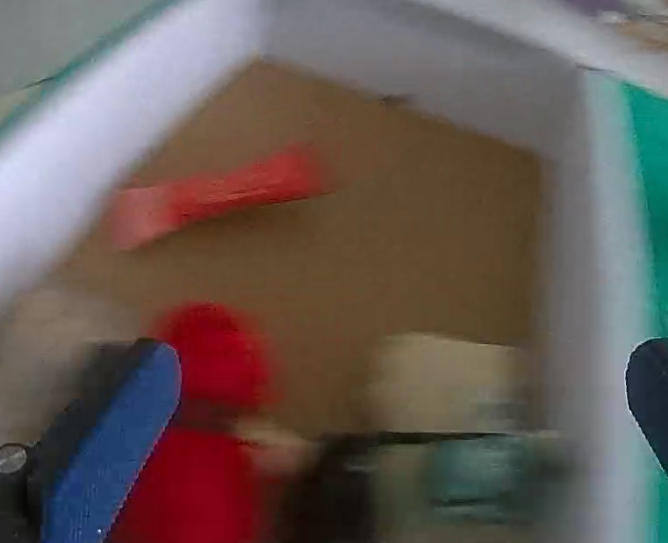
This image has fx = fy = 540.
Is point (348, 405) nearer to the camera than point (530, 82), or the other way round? point (348, 405)
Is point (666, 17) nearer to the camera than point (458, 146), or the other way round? point (458, 146)
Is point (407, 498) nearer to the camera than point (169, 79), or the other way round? point (407, 498)
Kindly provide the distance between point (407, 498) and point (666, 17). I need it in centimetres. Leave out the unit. 276.2
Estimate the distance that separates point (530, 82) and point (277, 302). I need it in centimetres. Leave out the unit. 25.7
